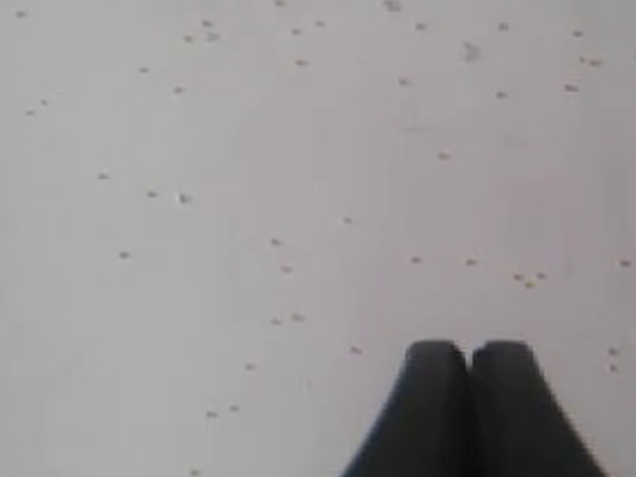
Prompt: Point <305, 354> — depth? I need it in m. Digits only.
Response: 0.292

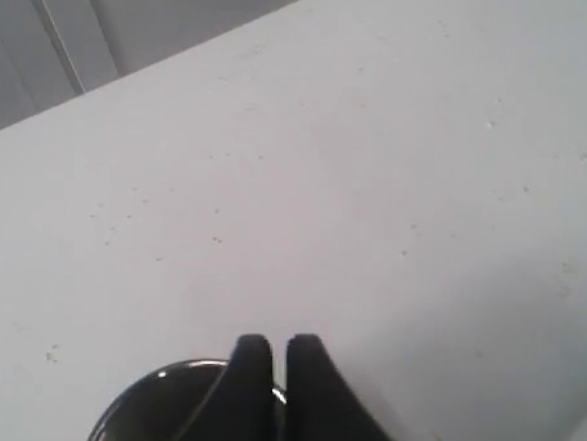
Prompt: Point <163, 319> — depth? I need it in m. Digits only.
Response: 0.288

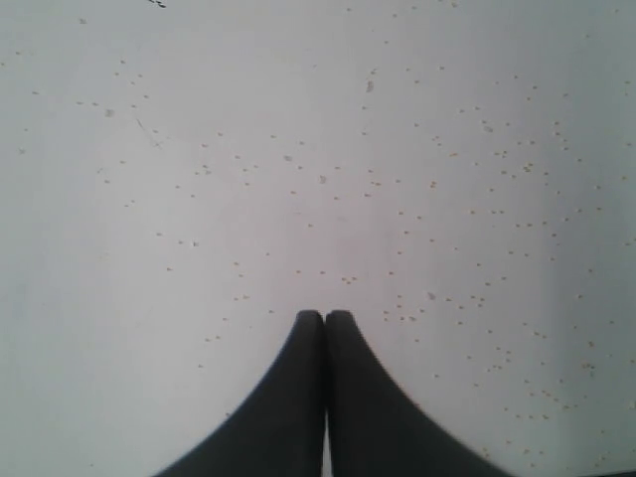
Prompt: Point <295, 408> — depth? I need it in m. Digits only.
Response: 0.075

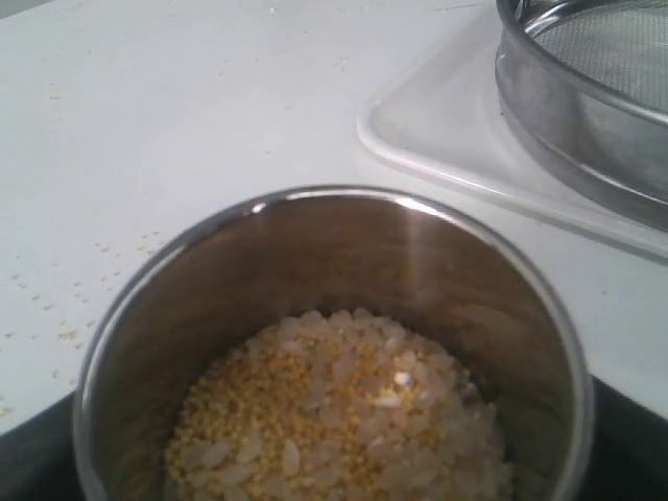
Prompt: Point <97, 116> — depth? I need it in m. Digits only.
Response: 0.268

